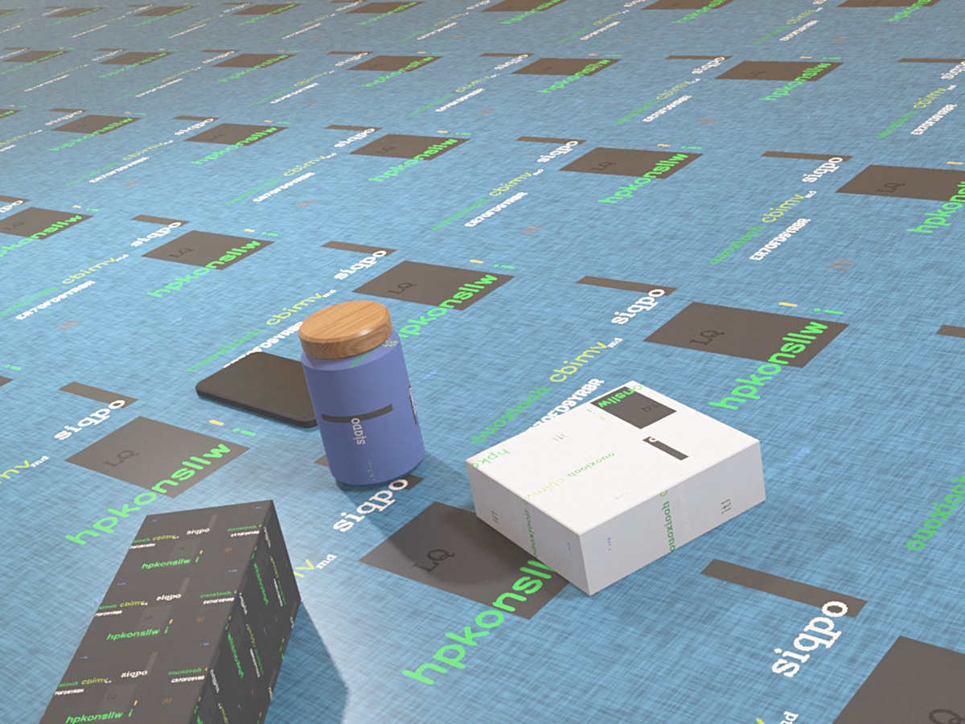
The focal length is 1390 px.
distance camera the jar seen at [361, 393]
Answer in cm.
87.9
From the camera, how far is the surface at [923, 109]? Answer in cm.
140.1
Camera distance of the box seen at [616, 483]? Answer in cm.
78.3
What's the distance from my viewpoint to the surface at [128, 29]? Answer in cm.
268.6
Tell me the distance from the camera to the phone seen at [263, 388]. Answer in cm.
106.5
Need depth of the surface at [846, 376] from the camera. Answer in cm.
93.3
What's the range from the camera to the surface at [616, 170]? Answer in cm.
140.4
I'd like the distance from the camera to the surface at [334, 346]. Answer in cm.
86.7
